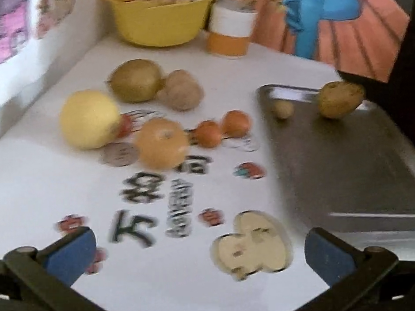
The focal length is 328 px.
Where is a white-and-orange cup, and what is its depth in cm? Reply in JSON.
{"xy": [230, 30], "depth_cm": 56.4}
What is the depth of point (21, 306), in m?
0.060
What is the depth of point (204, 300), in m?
0.196
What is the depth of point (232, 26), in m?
0.558
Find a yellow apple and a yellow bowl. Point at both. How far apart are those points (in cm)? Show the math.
Yellow apple: at (89, 119), depth ≈ 28.3 cm
Yellow bowl: at (160, 21), depth ≈ 52.0 cm
Gap across the image ≈ 19.3 cm
Depth gap = 52.0 - 28.3 = 23.7 cm
Total distance = √(gap across the image² + depth gap²) = √(19.3² + 23.7²) = 30.6 cm
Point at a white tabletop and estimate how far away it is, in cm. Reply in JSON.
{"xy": [29, 198], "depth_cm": 24.2}
